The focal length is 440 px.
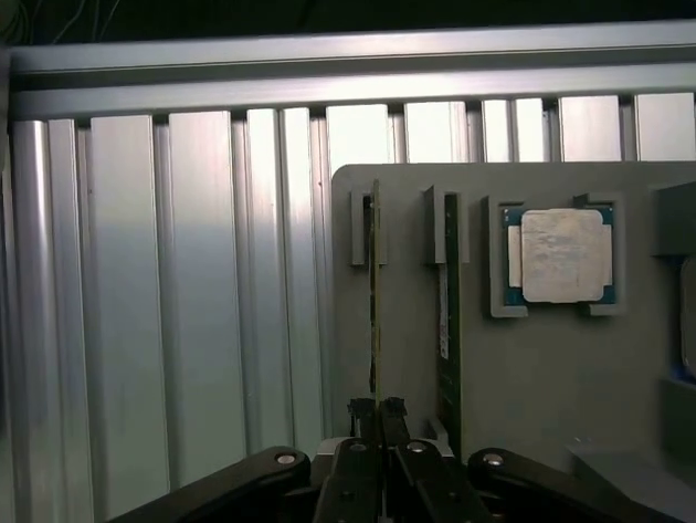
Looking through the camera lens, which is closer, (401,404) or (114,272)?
(401,404)

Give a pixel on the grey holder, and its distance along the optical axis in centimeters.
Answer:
(546, 370), 21.3 centimeters

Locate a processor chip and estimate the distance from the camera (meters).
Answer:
(561, 254), 0.200 meters

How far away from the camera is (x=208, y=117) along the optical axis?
220 millimetres

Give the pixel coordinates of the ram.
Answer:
(376, 293)

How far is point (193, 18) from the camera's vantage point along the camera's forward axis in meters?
1.05

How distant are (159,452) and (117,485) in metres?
0.03

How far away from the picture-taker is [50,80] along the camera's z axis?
0.719 feet

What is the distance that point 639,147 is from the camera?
0.22 metres

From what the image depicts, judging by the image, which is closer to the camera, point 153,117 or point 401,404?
point 401,404

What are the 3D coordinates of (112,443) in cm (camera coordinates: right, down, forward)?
(-11.9, 9.2, 21.6)

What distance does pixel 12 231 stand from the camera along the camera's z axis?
0.22 meters

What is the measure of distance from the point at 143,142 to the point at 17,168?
0.07m

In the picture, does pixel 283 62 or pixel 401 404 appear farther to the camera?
pixel 283 62

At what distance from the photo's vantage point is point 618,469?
0.645 ft

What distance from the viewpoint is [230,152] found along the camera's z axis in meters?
0.22

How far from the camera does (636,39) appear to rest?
22.5cm

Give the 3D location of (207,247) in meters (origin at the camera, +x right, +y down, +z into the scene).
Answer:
(-0.071, -0.007, 0.219)

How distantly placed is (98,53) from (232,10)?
0.99 metres

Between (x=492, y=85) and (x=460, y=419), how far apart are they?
16.5 centimetres
